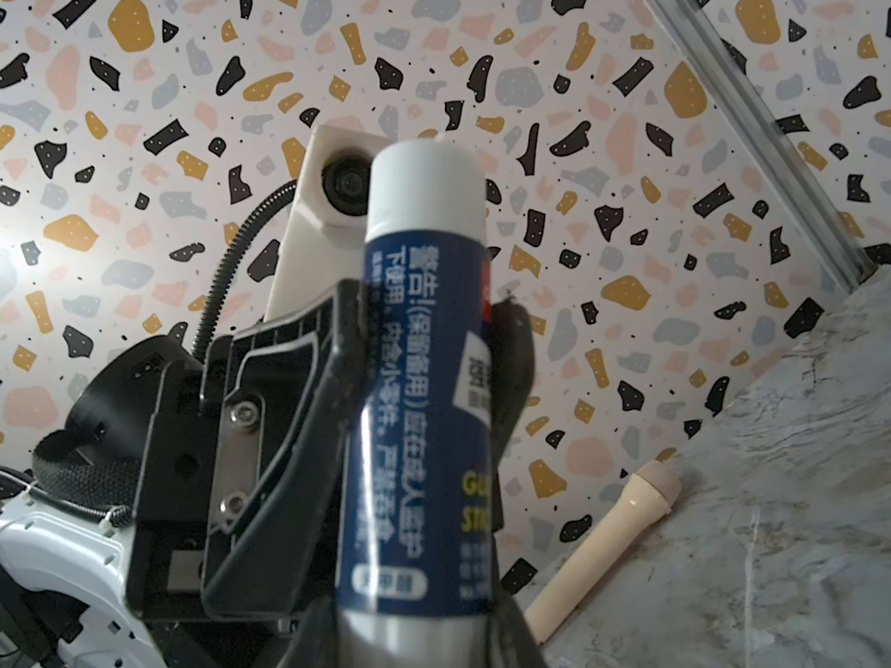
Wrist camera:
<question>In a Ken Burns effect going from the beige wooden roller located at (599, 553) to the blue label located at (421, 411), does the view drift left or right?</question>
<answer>left</answer>
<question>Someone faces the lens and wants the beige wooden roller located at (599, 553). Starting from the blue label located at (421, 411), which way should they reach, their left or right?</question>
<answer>left</answer>
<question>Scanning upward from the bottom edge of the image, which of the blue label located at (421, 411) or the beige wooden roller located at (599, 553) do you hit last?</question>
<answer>the blue label</answer>
